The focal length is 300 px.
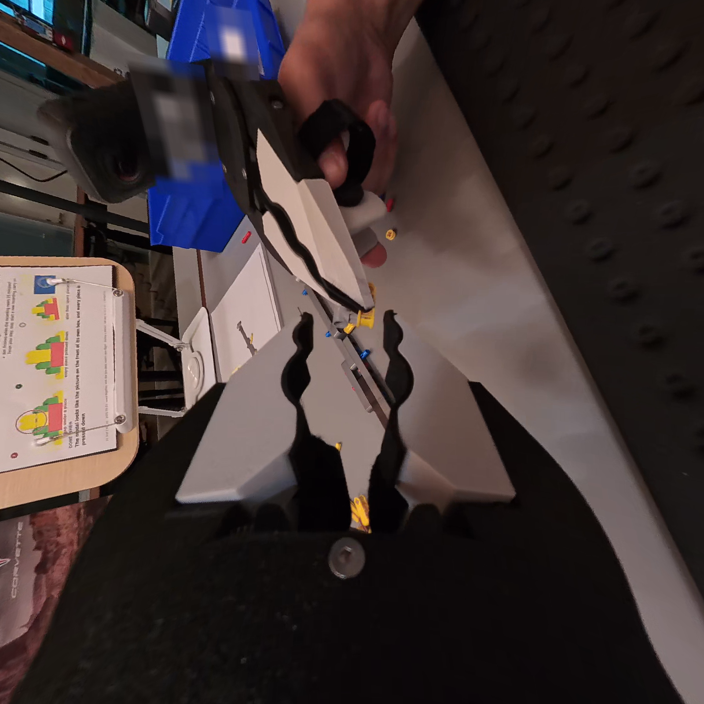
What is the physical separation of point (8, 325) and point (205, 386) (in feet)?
0.85

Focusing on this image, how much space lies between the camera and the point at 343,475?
278mm

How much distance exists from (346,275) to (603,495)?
16.8 centimetres

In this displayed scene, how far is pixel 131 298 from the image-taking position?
18.41 inches

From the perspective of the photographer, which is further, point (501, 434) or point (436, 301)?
point (436, 301)

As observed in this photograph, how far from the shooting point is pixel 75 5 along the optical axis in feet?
12.21

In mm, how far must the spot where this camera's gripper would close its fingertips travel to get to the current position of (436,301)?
92

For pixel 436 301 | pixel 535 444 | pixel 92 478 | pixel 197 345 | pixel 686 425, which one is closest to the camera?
pixel 535 444

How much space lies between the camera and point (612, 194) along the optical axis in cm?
13.4

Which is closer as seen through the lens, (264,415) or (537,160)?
(264,415)

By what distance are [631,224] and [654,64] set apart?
67 millimetres

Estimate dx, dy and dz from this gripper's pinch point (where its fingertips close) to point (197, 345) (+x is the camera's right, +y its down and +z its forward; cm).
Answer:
(-30.5, 0.2, 42.9)

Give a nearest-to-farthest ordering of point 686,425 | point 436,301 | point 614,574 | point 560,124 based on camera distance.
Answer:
point 614,574 → point 686,425 → point 560,124 → point 436,301

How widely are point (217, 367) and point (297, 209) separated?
0.43 m

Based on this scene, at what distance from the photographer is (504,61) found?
169 millimetres

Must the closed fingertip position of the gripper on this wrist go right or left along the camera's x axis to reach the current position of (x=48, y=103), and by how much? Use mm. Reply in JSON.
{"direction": "left", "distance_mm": 140}

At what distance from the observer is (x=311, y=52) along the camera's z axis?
156 millimetres

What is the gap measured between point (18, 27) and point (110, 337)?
4.45 m

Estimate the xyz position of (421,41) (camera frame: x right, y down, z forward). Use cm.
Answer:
(5.5, -24.5, 23.4)

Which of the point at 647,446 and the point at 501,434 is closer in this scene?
the point at 501,434

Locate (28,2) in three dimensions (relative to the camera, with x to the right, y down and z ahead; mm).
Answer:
(-4071, -4399, 3716)

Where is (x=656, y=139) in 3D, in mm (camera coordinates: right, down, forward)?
(128, -90, 124)

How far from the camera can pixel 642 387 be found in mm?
125

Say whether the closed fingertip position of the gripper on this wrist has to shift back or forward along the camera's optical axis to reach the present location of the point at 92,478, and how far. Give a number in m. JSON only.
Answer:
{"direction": "forward", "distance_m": 0.222}

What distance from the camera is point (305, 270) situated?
0.17 m

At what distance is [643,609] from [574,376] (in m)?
0.11

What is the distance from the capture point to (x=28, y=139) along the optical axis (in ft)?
11.84
